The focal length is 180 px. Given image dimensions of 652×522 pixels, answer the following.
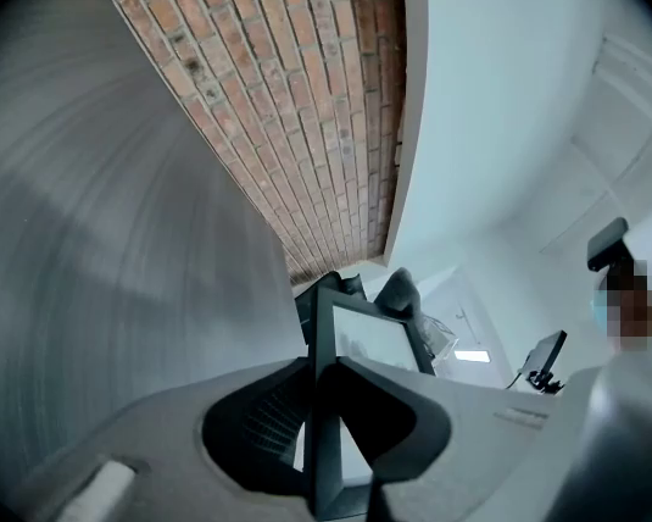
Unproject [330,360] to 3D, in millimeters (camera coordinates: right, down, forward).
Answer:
(3, 65, 111)

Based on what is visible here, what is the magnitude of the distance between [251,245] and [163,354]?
0.48m

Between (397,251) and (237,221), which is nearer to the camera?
(237,221)

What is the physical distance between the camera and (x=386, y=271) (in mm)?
1550

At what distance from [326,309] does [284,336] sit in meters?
0.56

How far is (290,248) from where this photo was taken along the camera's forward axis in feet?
3.71

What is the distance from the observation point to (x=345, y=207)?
0.97 meters

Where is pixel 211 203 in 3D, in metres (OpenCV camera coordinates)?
(-0.307, -0.158, 0.440)

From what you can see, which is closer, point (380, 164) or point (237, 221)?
point (237, 221)

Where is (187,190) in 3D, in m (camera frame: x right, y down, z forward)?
(-0.312, -0.161, 0.346)

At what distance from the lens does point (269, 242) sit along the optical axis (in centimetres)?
83.3

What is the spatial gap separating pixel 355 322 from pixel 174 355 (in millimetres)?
260

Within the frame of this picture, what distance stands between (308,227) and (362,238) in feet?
1.47

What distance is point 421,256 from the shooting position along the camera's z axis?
1506 millimetres

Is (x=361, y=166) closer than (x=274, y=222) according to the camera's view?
Yes

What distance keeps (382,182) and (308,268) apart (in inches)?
32.90

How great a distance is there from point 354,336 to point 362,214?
3.268 ft

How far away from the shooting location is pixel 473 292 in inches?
55.35

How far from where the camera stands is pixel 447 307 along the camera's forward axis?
314.8 cm

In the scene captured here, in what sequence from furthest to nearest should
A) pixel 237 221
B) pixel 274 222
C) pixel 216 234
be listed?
1. pixel 274 222
2. pixel 237 221
3. pixel 216 234

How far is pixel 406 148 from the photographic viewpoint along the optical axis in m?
0.64

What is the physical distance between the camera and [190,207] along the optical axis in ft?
1.15

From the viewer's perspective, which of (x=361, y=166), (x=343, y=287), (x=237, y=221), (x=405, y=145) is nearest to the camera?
(x=237, y=221)
